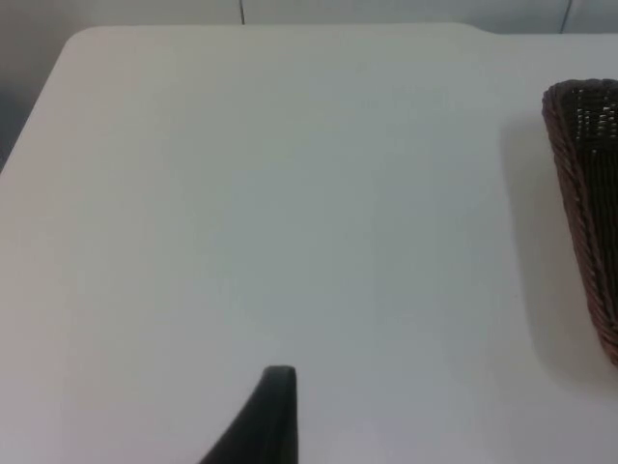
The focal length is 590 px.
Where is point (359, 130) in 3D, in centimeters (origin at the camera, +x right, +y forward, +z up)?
(4.8, 60.8, 11.6)

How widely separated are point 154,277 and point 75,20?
16.63 inches

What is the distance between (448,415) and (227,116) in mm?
379

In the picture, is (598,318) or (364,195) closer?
(598,318)

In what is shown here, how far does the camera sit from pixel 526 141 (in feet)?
1.943

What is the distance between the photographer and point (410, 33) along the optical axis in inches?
28.57

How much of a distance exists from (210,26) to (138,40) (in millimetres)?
88

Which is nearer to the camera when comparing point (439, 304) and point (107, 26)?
point (439, 304)

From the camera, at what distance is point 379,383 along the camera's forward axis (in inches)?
16.72

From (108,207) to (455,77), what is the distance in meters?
0.396

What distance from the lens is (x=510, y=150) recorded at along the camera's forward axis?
0.585 m

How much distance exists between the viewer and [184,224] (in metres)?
0.526

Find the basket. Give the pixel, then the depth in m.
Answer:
[579, 193], 0.454 m

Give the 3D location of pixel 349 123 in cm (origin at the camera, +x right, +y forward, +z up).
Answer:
(3.8, 61.6, 12.4)

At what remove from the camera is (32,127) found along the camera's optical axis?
617 mm

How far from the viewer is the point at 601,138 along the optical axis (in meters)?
0.560

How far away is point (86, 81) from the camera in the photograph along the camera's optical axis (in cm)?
66.8

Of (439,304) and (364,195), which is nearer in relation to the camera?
(439,304)
